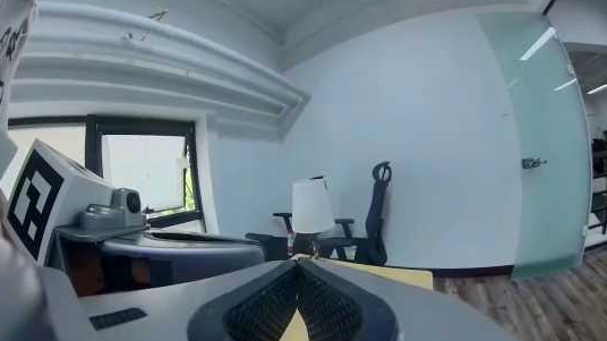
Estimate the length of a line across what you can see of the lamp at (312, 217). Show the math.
Real size ≈ 14.1 cm
Endpoints: (292, 222), (332, 214)
Size in the image = √((332 − 292)² + (222 − 214)²) = 41 px
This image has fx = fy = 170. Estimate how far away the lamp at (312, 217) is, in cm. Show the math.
Depth = focal length × real size / size in the image = 170 × 14.1 / 41 = 58.5 cm
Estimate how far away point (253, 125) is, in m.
1.791
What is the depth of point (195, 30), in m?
1.198
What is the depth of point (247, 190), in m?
1.663
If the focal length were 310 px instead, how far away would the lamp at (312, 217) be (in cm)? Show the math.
Depth = focal length × real size / size in the image = 310 × 14.1 / 41 = 106.6 cm
